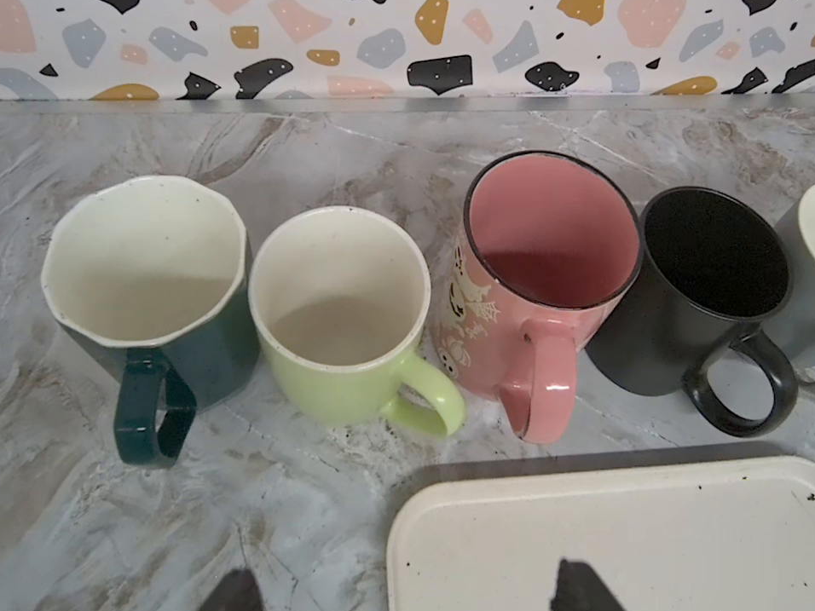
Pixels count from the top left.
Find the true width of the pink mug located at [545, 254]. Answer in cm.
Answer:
7.3
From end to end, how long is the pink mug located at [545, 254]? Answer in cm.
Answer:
13.5
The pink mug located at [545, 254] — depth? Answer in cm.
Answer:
33.6
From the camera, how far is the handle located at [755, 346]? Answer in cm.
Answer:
29.6
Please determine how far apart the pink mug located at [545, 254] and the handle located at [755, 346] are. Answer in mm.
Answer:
116
